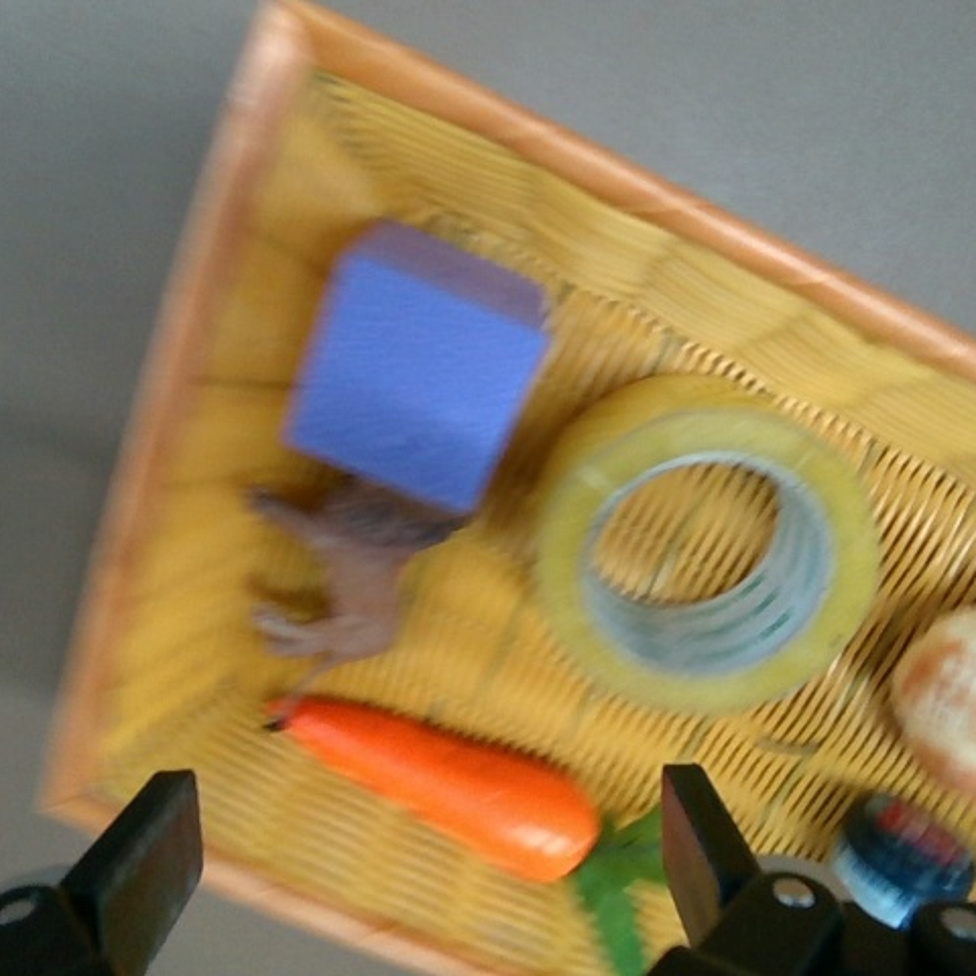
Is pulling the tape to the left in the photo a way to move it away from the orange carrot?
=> no
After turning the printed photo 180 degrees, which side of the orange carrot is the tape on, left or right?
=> left
